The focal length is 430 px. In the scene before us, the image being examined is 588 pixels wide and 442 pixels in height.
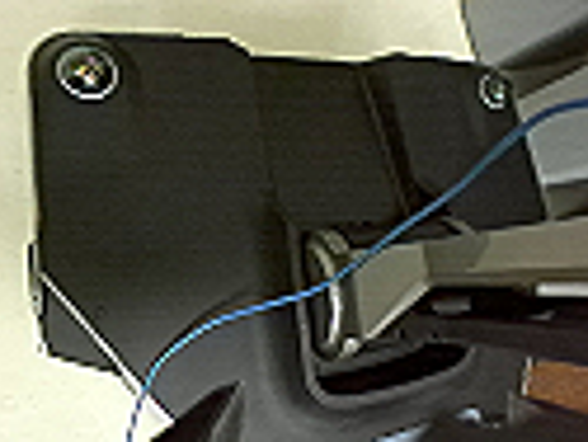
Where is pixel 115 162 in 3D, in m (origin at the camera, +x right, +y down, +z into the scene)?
(-0.173, -0.057, 0.418)

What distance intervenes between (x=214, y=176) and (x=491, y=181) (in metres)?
0.385

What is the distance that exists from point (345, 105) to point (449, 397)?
1.255ft

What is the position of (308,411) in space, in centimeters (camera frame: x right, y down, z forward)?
(1.3, 18.0, 40.3)

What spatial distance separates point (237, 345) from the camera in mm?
406

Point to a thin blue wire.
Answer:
(265,307)

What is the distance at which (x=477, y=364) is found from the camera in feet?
1.600

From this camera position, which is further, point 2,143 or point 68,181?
point 2,143

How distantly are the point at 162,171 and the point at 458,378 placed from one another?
0.385m

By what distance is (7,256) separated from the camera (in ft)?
2.043

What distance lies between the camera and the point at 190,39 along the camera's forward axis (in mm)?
472

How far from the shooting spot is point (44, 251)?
15.05 inches

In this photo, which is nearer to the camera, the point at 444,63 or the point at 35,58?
the point at 35,58

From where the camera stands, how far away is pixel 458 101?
0.598m

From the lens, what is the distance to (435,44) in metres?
0.977

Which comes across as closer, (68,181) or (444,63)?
(68,181)

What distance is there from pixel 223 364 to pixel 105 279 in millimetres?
132

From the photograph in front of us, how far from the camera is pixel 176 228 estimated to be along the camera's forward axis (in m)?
0.420
